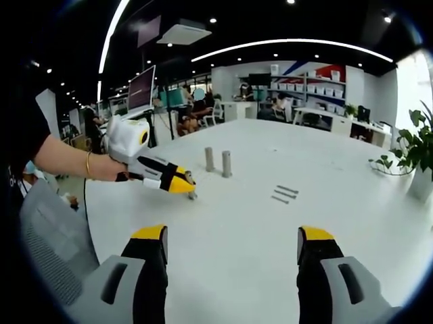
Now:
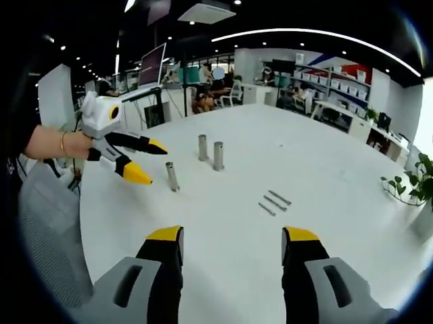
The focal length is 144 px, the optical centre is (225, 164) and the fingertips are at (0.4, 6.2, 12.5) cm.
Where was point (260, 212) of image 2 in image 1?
[273, 203]
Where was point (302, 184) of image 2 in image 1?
[303, 177]
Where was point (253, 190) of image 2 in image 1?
[263, 187]
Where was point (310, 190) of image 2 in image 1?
[311, 180]
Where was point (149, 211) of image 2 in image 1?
[169, 221]
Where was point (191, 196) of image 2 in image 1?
[208, 202]
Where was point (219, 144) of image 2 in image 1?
[227, 152]
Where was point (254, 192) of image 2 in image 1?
[264, 189]
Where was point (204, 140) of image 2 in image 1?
[210, 152]
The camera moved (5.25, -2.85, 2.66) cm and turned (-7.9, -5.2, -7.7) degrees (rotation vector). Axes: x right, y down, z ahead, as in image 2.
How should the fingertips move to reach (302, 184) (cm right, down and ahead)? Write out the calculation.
Match in image 1: (303, 177)
Lens distortion: noticeable, but triangulation still works here
Without the rotation = (303, 177) rotated by (7.9, 5.2, 7.7) degrees = (319, 169)
Shift in x = 319 - 302 = 17 px
Pixels from centre = 319 - 225 = 94 px
Depth = (focal length * move right - pixels from centre * move ahead) / shift = (144 * 5.25 - 94 * 2.66) / 17 = (756 - 250.04) / 17 = 505.96 / 17 = 29.8 cm
Right of the camera ≈ 17.9 cm
Down from the camera ≈ 4.6 cm
Offset = (right, down, depth) - fingertips = (17.9, 4.6, 29.8) - (0.4, 6.2, 12.5) = (17.5, -1.6, 17.3) cm
Would the fingertips close on that exact spot? no
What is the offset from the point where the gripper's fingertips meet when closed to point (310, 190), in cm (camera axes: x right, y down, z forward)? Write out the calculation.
Match in image 1: (311, 180)
Lens distortion: noticeable, but triangulation still works here
Without the rotation = (311, 180) rotated by (7.9, 5.2, 7.7) degrees = (327, 173)
Shift in x = 327 - 310 = 17 px
Pixels from centre = 327 - 225 = 102 px
Depth = (focal length * move right - pixels from centre * move ahead) / shift = (144 * 5.25 - 102 * 2.66) / 17 = (756 - 271.32) / 17 = 484.68 / 17 = 28.5 cm
Right of the camera ≈ 19.5 cm
Down from the camera ≈ 5.8 cm
Offset = (right, down, depth) - fingertips = (19.5, 5.8, 28.5) - (0.4, 6.2, 12.5) = (19.1, -0.4, 16.0) cm
Would the fingertips close on that exact spot? no
